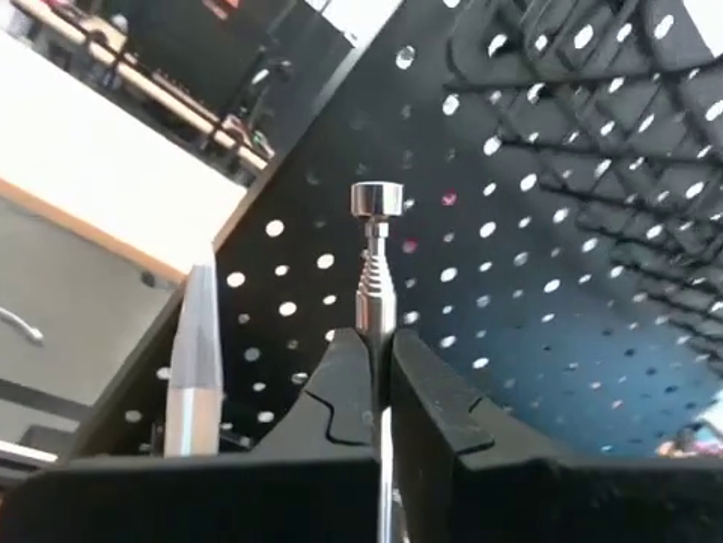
From the lens, pixel (449, 506) is about 62 mm away.
From the viewpoint of this photo, the peg board at (576, 258) is 235 mm away.
From the viewpoint of this photo, pixel (2, 362) is 1345 mm away.
Relative to the camera, pixel (286, 337) sits at a depth of 204 mm.
The estimated depth of pixel (607, 239) from the camera is 235 mm.
